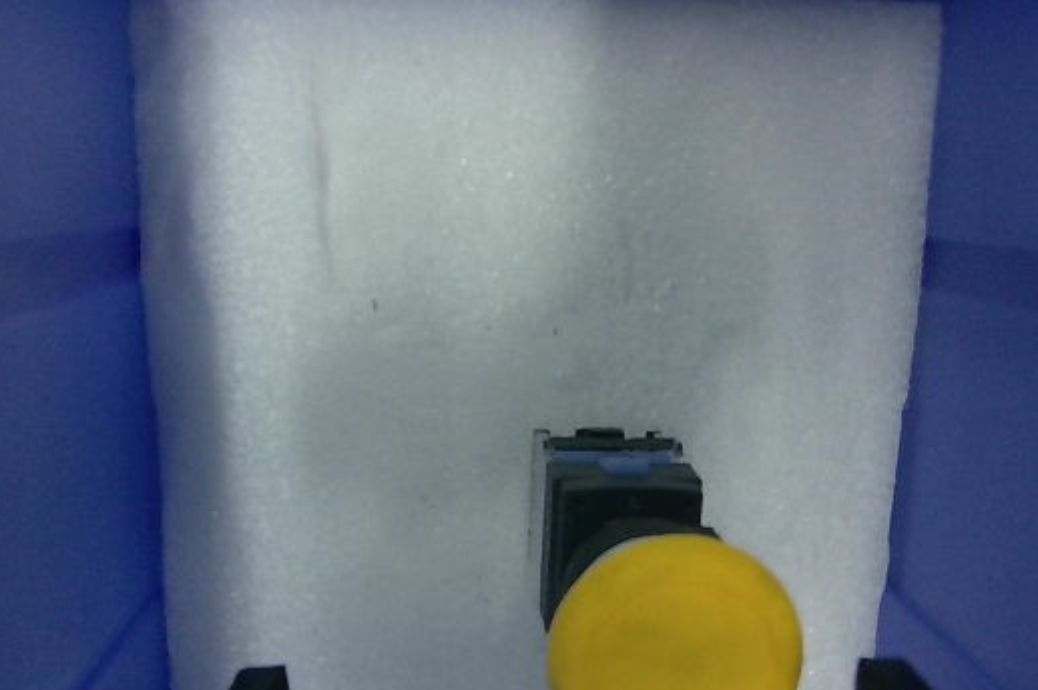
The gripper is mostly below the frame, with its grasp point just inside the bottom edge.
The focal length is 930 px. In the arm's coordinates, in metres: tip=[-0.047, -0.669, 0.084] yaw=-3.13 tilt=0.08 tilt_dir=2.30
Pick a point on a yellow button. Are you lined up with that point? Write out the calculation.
Yellow button: pixel (677, 630)
Where the gripper would land: (565, 687)
Offset right in the picture ≈ 0.013 m
Offset up in the picture ≈ 0.021 m
Picture right, in the arm's axes = (cos(yaw), sin(yaw)) = (cos(-3.13), sin(-3.13)) = (-1.000, -0.012)
Picture up, in the arm's axes = (-sin(yaw), cos(yaw)) = (0.012, -1.000)
Move = offset right × picture right + offset up × picture up = 0.013 × (-1.000, -0.012) + 0.021 × (0.012, -1.000) = (-0.013, -0.021) m
Goal = tip + move = (-0.047, -0.669) + (-0.013, -0.021) = (-0.060, -0.690) m
Length of the move = √((-0.013)² + (-0.021)²) = 0.025 m
Lined up (within 0.02 m)? 0.025 ≥ 0.02, so no
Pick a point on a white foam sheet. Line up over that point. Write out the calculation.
White foam sheet: pixel (458, 219)
Where the gripper would land: (565, 687)
Offset right in the picture ≈ -0.017 m
Offset up in the picture ≈ 0.079 m
Picture right, in the arm's axes = (cos(yaw), sin(yaw)) = (cos(-3.13), sin(-3.13)) = (-1.000, -0.012)
Picture up, in the arm's axes = (-sin(yaw), cos(yaw)) = (0.012, -1.000)
Move = offset right × picture right + offset up × picture up = -0.017 × (-1.000, -0.012) + 0.079 × (0.012, -1.000) = (0.018, -0.079) m
Goal = tip + move = (-0.047, -0.669) + (0.018, -0.079) = (-0.029, -0.748) m
Length of the move = √(0.018² + (-0.079)²) = 0.081 m
Lined up before moving (within 0.02 m)? 0.081 ≥ 0.02, so no
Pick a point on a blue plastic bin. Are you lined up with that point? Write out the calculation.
Blue plastic bin: pixel (9, 666)
Where the gripper would land: (565, 687)
Offset right in the picture ≈ -0.091 m
Offset up in the picture ≈ 0.010 m
Picture right, in the arm's axes = (cos(yaw), sin(yaw)) = (cos(-3.13), sin(-3.13)) = (-1.000, -0.012)
Picture up, in the arm's axes = (-sin(yaw), cos(yaw)) = (0.012, -1.000)
Move = offset right × picture right + offset up × picture up = -0.091 × (-1.000, -0.012) + 0.010 × (0.012, -1.000) = (0.091, -0.009) m
Goal = tip + move = (-0.047, -0.669) + (0.091, -0.009) = (0.044, -0.678) m
Length of the move = √(0.091² + (-0.009)²) = 0.091 m
Lined up (within 0.02 m)? 0.091 ≥ 0.02, so no
